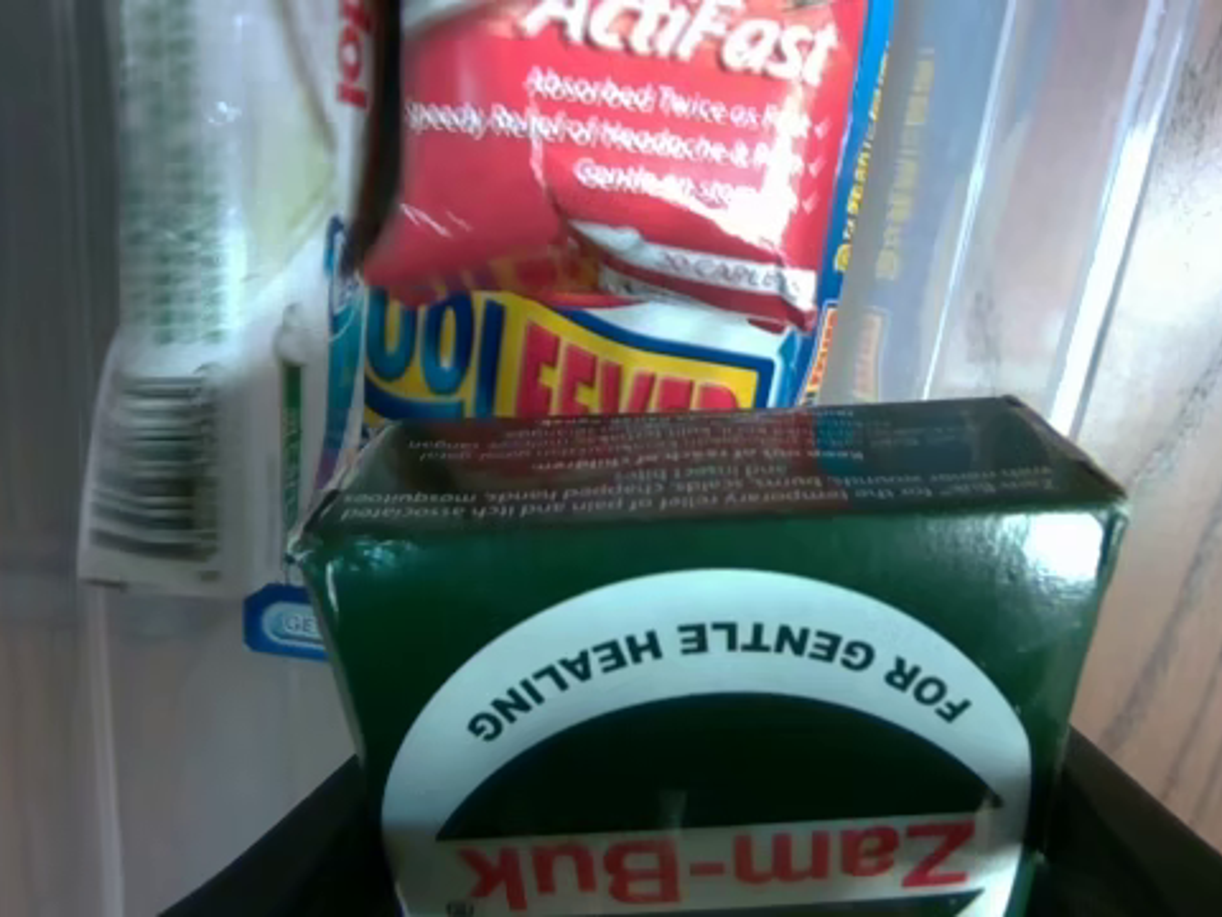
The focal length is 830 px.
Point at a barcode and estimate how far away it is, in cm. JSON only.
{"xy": [156, 469], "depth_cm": 10.5}
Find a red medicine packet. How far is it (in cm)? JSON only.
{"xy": [625, 126], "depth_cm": 10.7}
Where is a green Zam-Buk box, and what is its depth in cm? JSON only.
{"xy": [709, 632], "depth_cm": 6.3}
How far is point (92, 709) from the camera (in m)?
0.208
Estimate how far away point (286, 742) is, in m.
0.212
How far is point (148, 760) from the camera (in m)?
0.213
